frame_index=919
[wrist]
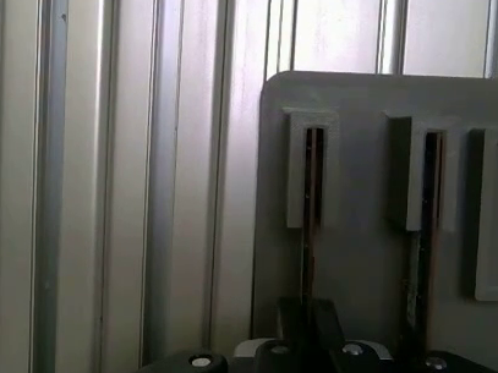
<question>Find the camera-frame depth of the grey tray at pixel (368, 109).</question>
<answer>15.9 cm</answer>
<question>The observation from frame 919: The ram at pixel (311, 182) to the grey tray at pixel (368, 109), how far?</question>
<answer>3.2 cm</answer>
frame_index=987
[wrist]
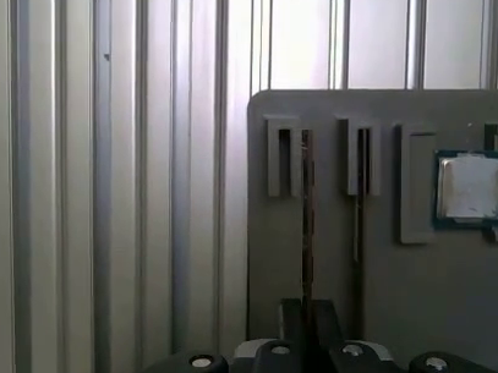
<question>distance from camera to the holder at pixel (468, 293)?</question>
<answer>24.2 cm</answer>
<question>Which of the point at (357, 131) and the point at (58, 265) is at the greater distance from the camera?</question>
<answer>the point at (58, 265)</answer>
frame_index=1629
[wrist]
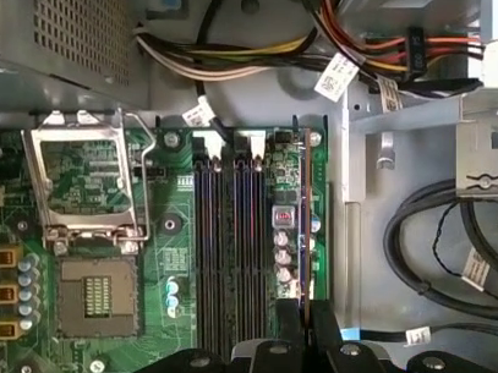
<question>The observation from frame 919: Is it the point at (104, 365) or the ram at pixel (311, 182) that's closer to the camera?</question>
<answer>the ram at pixel (311, 182)</answer>
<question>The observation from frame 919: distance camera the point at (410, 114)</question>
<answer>15.9 cm</answer>
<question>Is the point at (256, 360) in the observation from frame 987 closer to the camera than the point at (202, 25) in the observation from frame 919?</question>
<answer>yes</answer>
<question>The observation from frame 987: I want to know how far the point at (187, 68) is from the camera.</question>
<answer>23.9 cm</answer>
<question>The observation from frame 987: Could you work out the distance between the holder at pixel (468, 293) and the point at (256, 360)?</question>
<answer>17.2 cm</answer>
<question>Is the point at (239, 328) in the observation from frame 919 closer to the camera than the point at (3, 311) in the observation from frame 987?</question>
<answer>yes</answer>
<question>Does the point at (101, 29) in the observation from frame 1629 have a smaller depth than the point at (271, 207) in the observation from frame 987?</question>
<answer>yes</answer>
